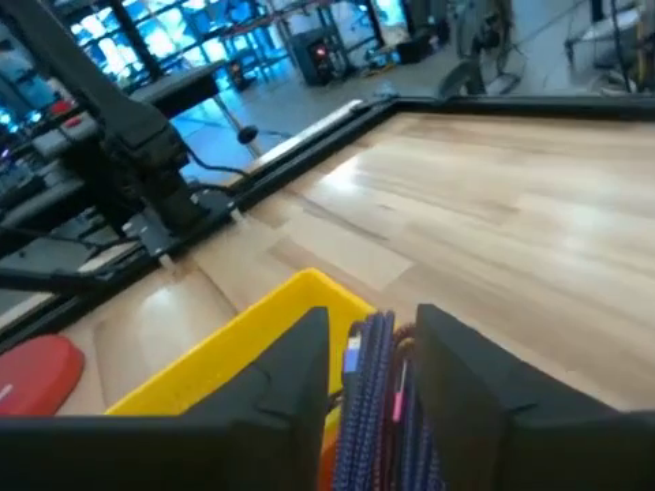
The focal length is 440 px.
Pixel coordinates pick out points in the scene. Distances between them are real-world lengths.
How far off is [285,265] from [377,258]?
0.337 ft

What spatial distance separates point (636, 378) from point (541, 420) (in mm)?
214

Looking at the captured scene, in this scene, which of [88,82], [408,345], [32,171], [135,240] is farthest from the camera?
[32,171]

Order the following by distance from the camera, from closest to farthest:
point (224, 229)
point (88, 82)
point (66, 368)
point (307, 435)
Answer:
point (307, 435) → point (66, 368) → point (88, 82) → point (224, 229)

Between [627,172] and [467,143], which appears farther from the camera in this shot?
[467,143]

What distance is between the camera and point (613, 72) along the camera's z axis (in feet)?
8.13

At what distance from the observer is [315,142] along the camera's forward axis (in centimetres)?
69.0

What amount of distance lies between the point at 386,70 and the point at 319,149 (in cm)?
441.2

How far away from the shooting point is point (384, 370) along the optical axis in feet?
0.56

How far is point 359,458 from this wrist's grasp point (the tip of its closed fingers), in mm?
71

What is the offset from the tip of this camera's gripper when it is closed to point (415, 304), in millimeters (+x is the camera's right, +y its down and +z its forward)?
(54, 25, 219)

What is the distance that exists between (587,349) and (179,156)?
485mm

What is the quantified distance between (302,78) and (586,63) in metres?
3.47

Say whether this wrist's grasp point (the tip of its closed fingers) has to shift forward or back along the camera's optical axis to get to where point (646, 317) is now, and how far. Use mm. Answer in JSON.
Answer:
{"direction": "forward", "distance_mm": 137}

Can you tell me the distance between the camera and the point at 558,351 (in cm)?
25.1

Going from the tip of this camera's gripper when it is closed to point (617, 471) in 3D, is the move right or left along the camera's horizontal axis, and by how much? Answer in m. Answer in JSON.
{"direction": "right", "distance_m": 0.016}

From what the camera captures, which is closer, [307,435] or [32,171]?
[307,435]

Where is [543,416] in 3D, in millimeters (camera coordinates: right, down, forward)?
(29, 23, 58)

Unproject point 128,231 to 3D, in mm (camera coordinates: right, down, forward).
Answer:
(-308, -22, 690)

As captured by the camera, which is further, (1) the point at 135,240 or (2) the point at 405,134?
(1) the point at 135,240

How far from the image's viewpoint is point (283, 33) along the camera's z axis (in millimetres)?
5159

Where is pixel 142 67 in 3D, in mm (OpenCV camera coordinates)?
(-579, -559, 1390)

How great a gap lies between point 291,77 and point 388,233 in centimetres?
565.9

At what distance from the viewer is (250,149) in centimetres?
131.7

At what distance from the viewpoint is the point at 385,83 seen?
4254mm

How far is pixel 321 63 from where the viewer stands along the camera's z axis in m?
5.17

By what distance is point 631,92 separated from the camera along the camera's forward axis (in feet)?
7.19
